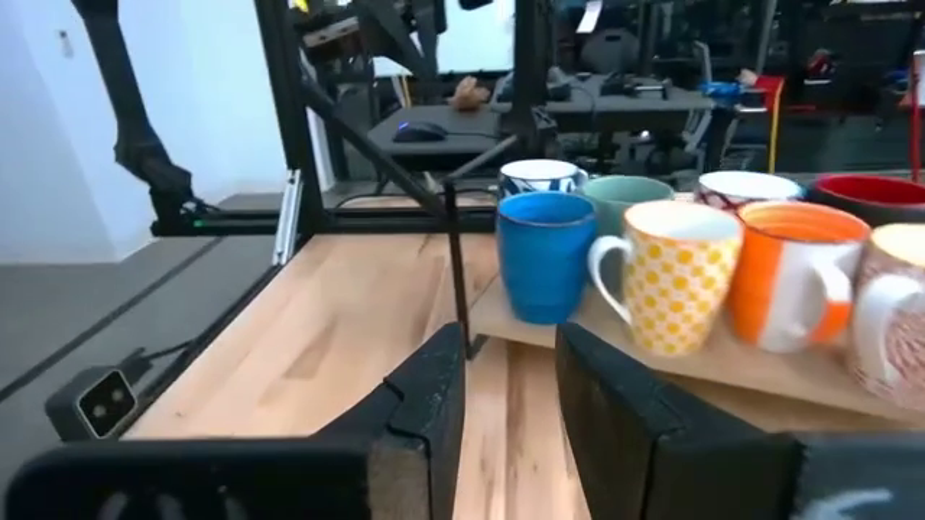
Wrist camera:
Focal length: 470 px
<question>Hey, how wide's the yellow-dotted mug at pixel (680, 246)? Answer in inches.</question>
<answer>Roughly 4.0 inches.</answer>
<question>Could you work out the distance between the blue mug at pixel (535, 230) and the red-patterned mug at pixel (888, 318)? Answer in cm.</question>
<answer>I get 22.8 centimeters.</answer>
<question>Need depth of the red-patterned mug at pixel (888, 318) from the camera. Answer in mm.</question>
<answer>Estimated at 280 millimeters.</answer>
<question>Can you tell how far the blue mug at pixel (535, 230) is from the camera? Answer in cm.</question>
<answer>About 36.9 centimeters.</answer>
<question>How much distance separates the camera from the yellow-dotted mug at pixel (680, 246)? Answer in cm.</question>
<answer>I'd say 32.3 centimeters.</answer>
